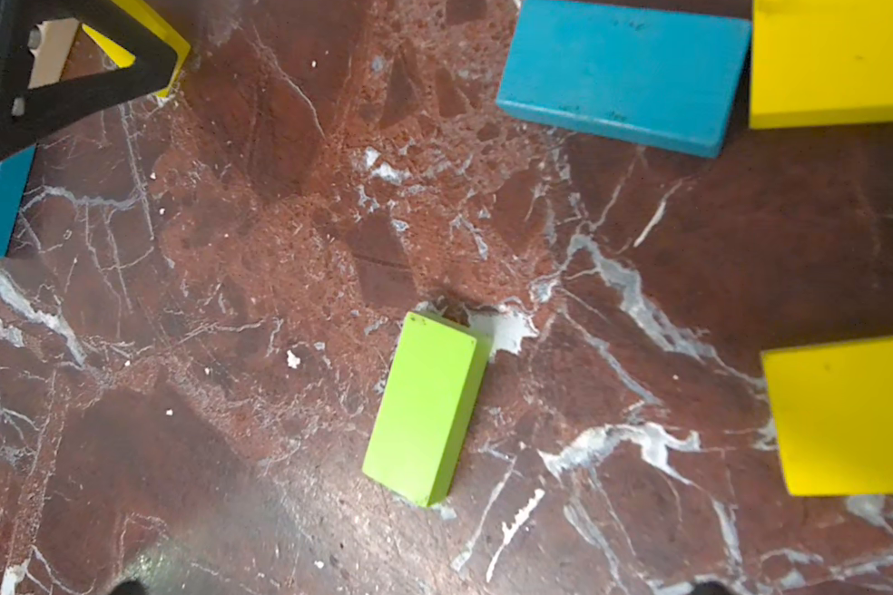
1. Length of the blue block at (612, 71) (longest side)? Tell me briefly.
The real-world length of the blue block at (612, 71) comes to approximately 5.9 centimetres.
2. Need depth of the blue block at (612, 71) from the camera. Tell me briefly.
Measured from the camera, the blue block at (612, 71) is 16.2 centimetres away.
